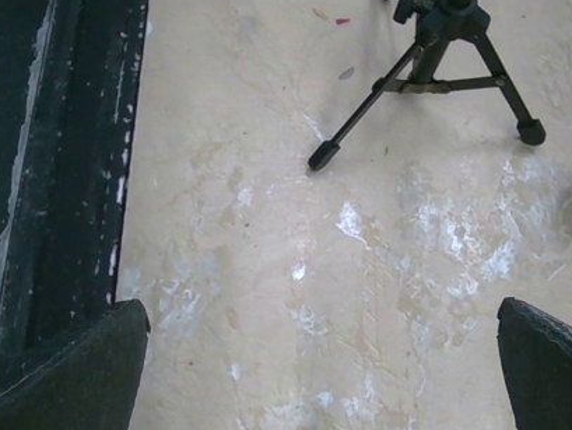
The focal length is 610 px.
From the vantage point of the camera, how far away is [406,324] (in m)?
0.367

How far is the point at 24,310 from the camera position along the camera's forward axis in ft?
1.149

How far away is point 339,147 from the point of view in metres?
0.392

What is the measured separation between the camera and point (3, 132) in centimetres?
38.8

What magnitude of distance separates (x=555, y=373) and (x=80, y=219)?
31.9 centimetres

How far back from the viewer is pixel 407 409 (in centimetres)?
34.8

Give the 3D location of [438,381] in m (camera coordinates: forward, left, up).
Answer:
(0.355, -0.092, -0.100)

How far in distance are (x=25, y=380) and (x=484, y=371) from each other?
1.042ft

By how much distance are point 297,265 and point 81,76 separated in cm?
18.9

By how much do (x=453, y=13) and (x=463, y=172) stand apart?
0.114 metres

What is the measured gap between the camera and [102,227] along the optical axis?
37.4 cm

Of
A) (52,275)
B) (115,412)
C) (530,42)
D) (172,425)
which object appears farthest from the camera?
(530,42)

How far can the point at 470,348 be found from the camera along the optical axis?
14.31 inches

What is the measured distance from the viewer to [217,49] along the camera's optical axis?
431mm

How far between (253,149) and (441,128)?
131 millimetres

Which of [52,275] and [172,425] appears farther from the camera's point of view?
[52,275]

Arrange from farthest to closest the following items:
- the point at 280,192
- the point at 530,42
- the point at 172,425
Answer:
the point at 530,42 > the point at 280,192 > the point at 172,425

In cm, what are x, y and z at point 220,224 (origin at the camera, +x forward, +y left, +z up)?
(38.3, 4.0, -0.6)

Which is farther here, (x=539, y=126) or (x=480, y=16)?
(x=539, y=126)

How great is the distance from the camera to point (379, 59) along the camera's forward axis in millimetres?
439

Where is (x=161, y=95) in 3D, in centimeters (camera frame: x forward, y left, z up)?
(41.4, 8.2, 7.9)

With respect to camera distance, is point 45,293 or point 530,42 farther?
point 530,42

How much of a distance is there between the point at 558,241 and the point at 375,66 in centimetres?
17.6
